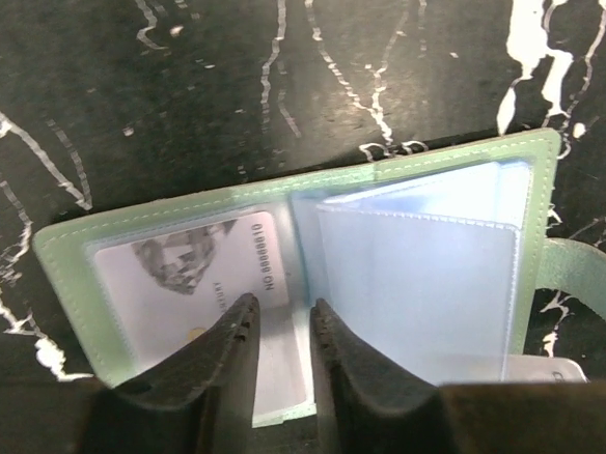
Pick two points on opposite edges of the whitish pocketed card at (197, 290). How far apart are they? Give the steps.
Actual size ≈ 5.5 cm
Edge pixels: (115, 310), (283, 270)
Size in the image = √((283 - 115)² + (310 - 270)²) = 173 px
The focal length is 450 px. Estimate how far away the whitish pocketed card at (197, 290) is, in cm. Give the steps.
Distance from the camera = focal length × actual size / size in the image = 450 × 5.5 / 173 = 14.3 cm
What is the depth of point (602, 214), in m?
0.157
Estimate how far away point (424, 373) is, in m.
0.172
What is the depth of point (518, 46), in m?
0.124
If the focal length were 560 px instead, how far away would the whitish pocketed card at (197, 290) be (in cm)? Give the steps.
Distance from the camera = focal length × actual size / size in the image = 560 × 5.5 / 173 = 17.8 cm
